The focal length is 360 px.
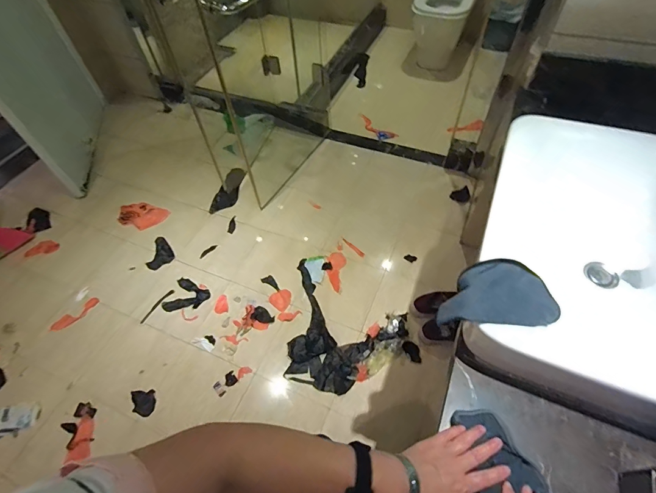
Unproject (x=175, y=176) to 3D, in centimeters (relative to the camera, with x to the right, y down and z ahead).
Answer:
(-80.8, -36.9, 189.2)

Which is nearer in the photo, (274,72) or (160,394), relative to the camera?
(160,394)

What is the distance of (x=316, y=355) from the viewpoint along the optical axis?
1.326 meters

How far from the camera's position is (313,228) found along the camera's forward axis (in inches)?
66.24

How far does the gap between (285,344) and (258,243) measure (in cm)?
51.0

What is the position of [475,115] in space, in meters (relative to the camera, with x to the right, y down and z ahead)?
(0.932, -0.828, 2.256)

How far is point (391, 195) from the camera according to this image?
1807mm

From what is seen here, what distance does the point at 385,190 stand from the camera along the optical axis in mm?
1827

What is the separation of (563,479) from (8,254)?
2.165 metres

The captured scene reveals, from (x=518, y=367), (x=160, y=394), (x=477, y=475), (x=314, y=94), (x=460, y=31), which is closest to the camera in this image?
(x=477, y=475)

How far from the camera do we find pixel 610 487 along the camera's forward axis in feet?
1.541

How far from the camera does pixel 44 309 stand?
4.913 feet

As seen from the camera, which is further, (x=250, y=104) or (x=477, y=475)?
(x=250, y=104)

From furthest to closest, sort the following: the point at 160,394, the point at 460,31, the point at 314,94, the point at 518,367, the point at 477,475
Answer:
the point at 460,31 → the point at 314,94 → the point at 160,394 → the point at 518,367 → the point at 477,475

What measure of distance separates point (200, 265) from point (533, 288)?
137.0 cm

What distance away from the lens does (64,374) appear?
1343 millimetres

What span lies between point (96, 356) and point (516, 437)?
1465mm

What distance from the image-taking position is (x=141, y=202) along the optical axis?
1.803 metres

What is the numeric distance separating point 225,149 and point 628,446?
2.012 m

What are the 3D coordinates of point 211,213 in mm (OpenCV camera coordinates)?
(-574, -163, 1760)

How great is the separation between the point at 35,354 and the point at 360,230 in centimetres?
140.1

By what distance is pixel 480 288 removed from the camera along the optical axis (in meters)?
0.524

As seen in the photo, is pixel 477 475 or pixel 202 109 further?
pixel 202 109
